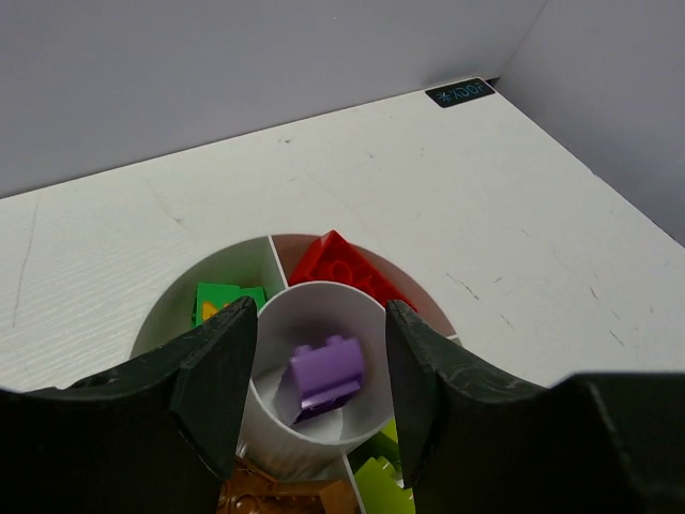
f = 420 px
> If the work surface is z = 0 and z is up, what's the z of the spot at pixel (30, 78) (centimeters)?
7.9 centimeters
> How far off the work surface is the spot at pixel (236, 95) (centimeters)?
4.1 centimeters
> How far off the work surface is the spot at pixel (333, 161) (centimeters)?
0.0 centimeters
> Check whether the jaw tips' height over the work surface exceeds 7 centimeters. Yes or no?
Yes
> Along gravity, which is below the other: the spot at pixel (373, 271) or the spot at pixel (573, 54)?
The spot at pixel (573, 54)
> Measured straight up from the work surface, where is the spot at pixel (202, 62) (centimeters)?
7.4 centimeters
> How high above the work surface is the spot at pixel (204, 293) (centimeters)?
8.9 centimeters
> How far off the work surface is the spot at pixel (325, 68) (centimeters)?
5.1 centimeters
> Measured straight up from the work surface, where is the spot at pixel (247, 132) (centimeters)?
0.0 centimeters
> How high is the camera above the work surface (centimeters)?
25.8 centimeters
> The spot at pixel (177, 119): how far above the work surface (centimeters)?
2.9 centimeters
